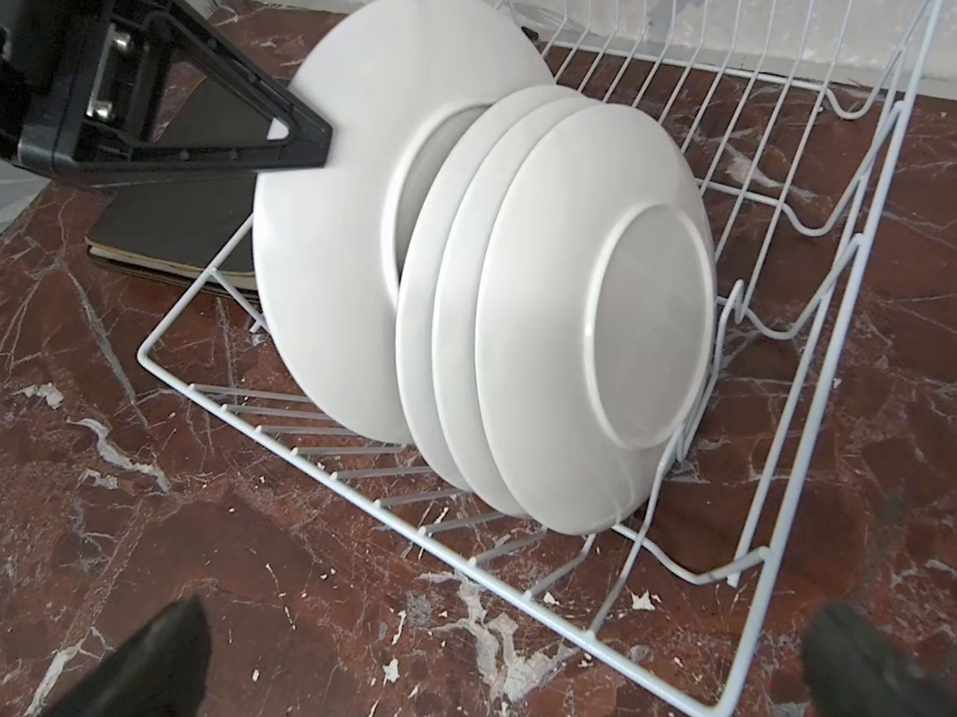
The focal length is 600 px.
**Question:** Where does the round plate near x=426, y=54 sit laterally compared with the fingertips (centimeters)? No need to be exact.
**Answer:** 3 left

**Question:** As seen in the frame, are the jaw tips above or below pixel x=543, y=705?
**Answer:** above

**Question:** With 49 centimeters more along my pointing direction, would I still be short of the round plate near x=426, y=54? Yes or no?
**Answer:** no

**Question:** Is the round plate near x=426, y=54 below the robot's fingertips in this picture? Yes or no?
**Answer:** no

